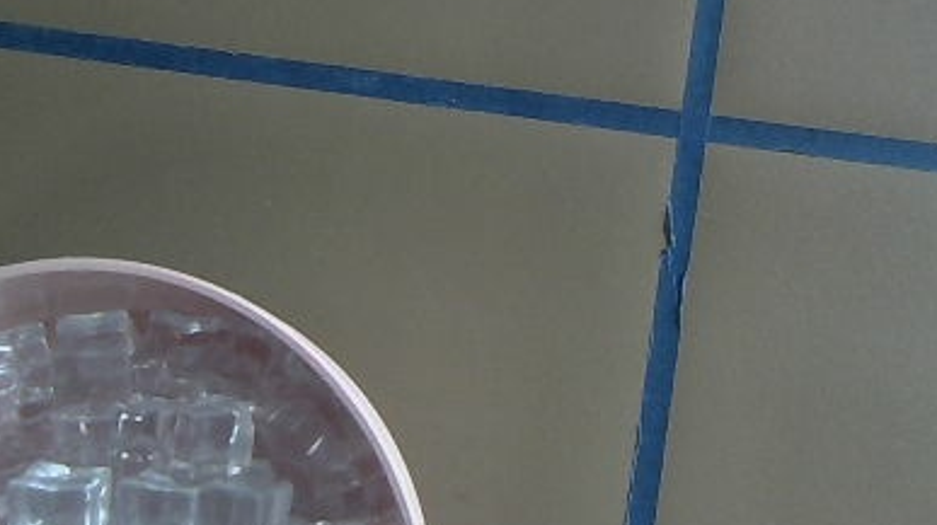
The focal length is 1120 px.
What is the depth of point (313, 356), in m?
0.304
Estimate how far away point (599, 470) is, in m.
0.392
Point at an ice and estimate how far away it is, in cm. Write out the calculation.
Location: (59, 502)
Endpoints: (8, 508), (107, 508)
Span in pixels = 107 − 8 = 99 px
Physical span ≈ 3.0 cm
Depth = focal length × physical span / span in pixels = 1120 × 3.0 / 99 = 33.9 cm
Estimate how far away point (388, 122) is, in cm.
41.1
